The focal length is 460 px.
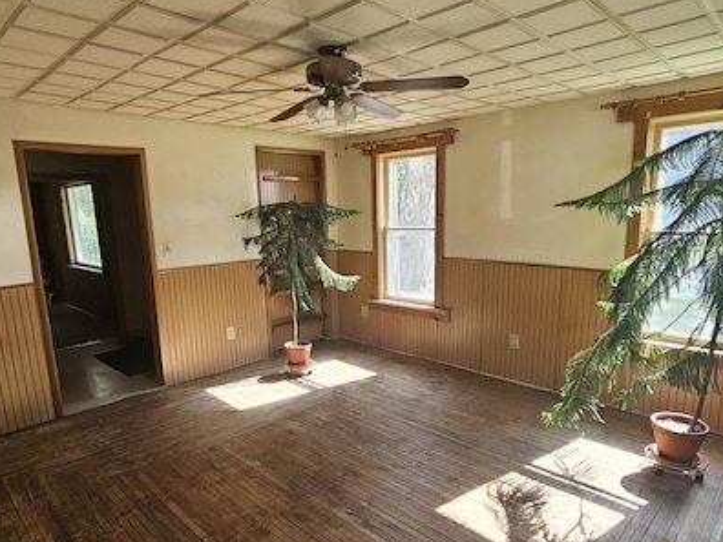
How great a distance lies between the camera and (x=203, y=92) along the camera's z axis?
352 cm

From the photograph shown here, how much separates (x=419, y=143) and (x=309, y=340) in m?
2.80

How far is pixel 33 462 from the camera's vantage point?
3.19 m

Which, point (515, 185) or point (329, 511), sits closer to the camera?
point (329, 511)

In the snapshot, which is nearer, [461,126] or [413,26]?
[413,26]

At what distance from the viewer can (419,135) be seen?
5039 mm

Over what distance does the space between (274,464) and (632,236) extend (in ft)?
10.6

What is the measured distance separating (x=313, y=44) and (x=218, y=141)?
2.63m

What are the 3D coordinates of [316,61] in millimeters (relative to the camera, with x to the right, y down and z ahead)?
(-251, -1166, 2682)

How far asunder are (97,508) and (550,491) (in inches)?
106

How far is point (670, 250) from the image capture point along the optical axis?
2609mm

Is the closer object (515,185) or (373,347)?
(515,185)

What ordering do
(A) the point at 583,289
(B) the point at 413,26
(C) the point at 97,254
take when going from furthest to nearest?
(C) the point at 97,254
(A) the point at 583,289
(B) the point at 413,26

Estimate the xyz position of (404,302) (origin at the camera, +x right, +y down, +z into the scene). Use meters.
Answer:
(0.51, 0.39, 5.53)

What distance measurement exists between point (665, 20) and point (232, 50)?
2.22 meters

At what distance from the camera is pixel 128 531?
2.43 meters

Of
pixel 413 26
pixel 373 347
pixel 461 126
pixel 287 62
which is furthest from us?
pixel 373 347

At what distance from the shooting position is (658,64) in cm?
311

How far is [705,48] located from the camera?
2801 millimetres

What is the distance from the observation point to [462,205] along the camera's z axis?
480 centimetres

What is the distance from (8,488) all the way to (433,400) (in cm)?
317

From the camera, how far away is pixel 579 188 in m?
4.01

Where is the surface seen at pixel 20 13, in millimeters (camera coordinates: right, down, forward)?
(-1526, -1142, 2148)
